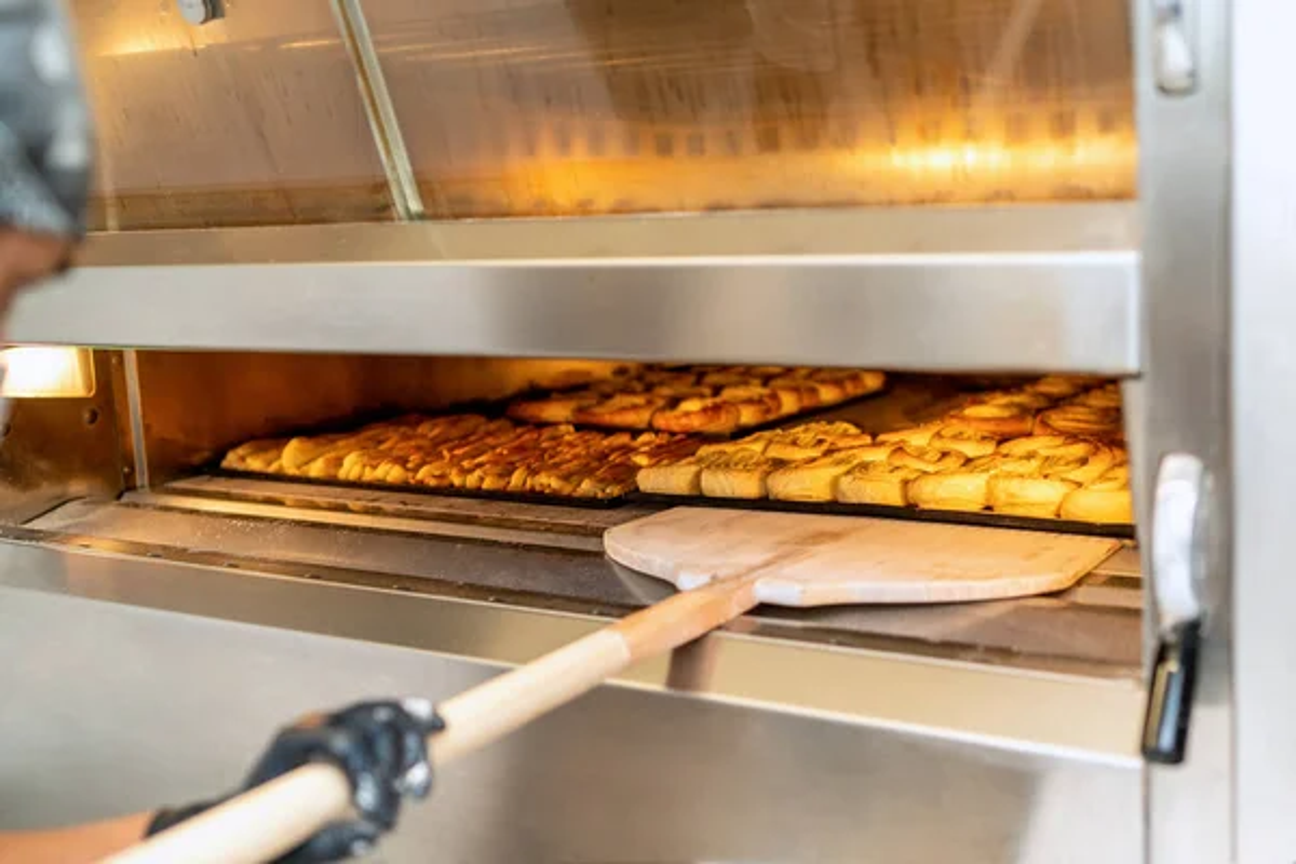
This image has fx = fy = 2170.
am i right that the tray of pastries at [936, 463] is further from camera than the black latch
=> Yes.
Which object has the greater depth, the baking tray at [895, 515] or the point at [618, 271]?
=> baking tray at [895, 515]
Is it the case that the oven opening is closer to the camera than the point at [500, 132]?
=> No.
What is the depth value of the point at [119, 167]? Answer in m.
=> 1.85
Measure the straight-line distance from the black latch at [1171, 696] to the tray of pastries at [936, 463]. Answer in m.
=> 0.57
